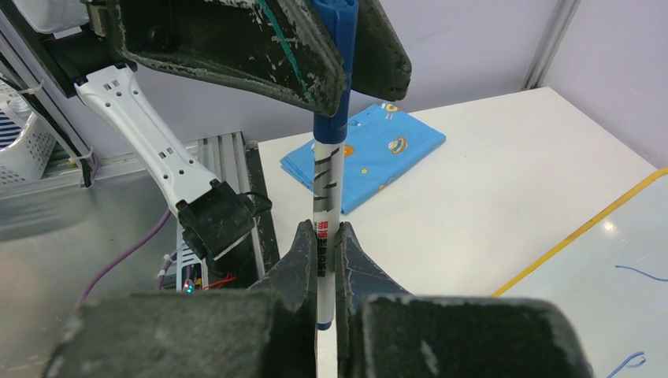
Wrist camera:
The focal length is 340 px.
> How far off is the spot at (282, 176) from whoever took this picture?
~63.5 cm
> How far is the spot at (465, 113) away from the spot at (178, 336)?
~79.9 cm
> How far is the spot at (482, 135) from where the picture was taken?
~69.3 cm
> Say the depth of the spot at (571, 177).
~60.8 cm
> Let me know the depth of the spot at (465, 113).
~74.5 cm
